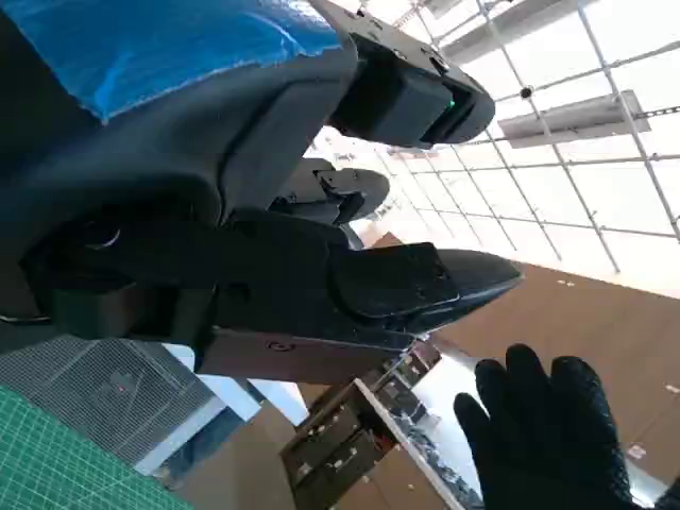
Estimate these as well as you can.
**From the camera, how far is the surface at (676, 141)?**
roughly 2.032 m

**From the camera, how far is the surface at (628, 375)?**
roughly 1.786 m

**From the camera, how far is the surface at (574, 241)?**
roughly 3.009 m

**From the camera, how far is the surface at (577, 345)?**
roughly 2.069 m

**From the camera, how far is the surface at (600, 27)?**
roughly 1.966 m

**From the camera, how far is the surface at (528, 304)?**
roughly 2.516 m

